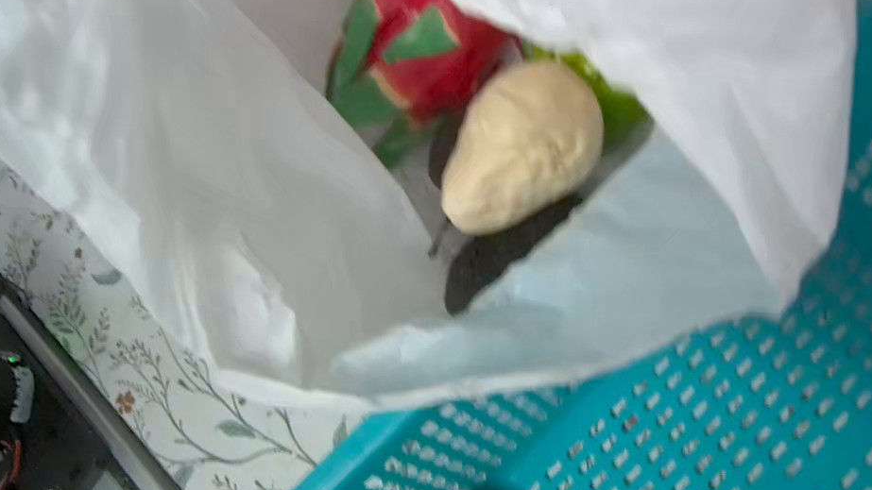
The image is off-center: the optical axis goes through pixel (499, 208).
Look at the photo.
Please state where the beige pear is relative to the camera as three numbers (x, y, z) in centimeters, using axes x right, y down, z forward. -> (1.3, -2.8, 29.0)
